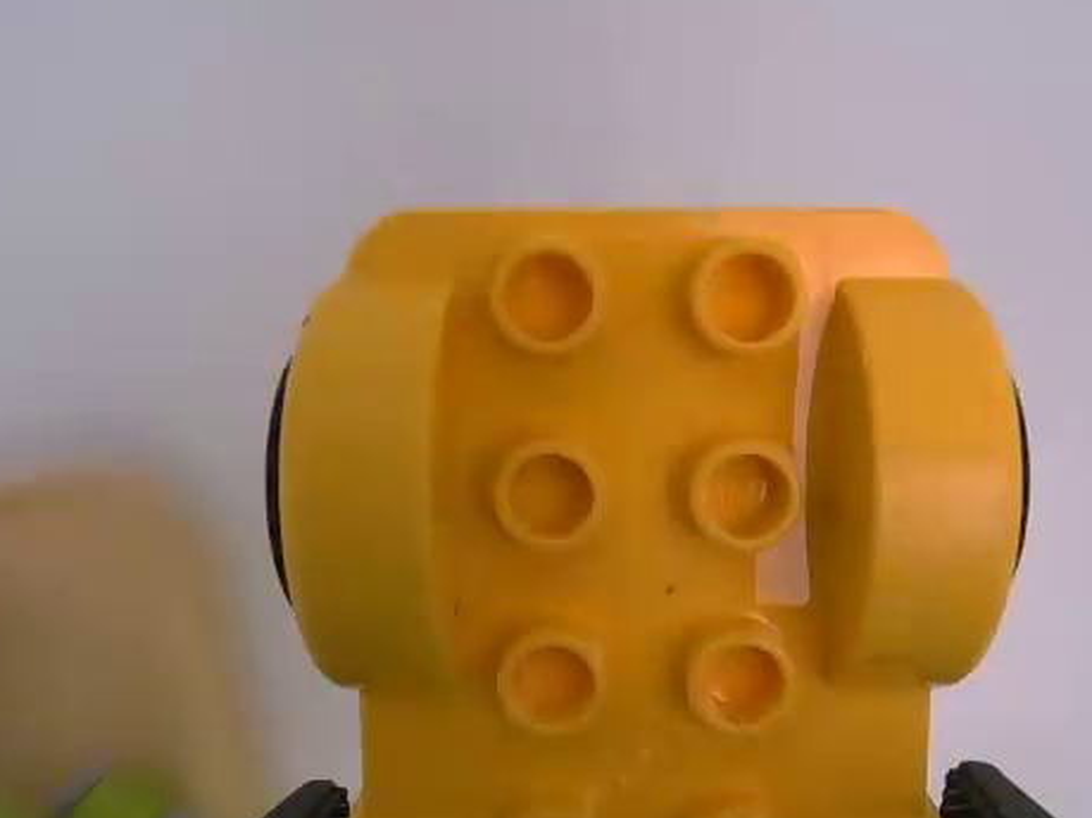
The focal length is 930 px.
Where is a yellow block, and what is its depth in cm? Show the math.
Position in the image: (648, 555)
Opposite edges: (303, 631), (995, 631)
Span in the image = 995 - 303 = 692 px
Real span ≈ 5.3 cm
Distance = focal length · real span / span in the image = 930 · 5.3 / 692 = 7.1 cm
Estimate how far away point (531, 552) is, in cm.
7.4
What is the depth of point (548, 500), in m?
0.074
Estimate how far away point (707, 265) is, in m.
0.071
